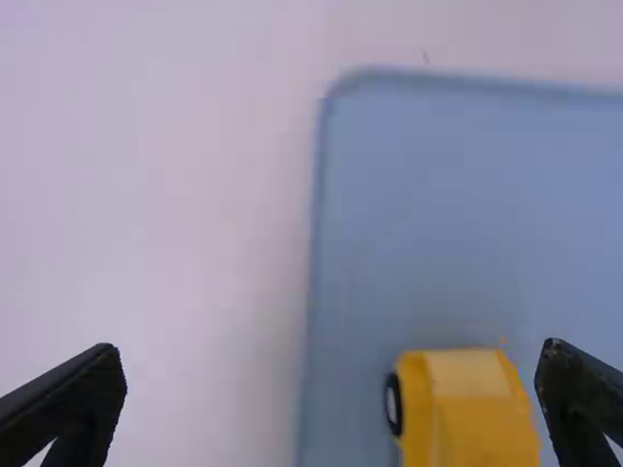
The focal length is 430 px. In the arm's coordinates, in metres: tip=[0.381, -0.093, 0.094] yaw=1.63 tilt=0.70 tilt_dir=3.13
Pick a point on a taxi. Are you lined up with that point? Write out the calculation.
Taxi: at (469, 407)
Spot straight below the gripper: (316, 338)
Error right in the image ~ 0.059 m
Error up in the image ~ -0.025 m
Image right, in the arm's axes = (cos(yaw), sin(yaw)) = (cos(1.63), sin(1.63)) = (-0.059, 0.998)
Image up, in the arm's axes = (-sin(yaw), cos(yaw)) = (-0.998, -0.059)
Move = error right * image right + error up * image up = 0.059 * (-0.059, 0.998) + (-0.025) * (-0.998, -0.059) = (0.021, 0.060) m
Target = tip + move = (0.381, -0.093) + (0.021, 0.060) = (0.402, -0.033) m
Length of the move = sqrt(0.021**2 + 0.060**2) = 0.064 m
Lined up (within 0.02 m)? 0.064 >= 0.02, so no
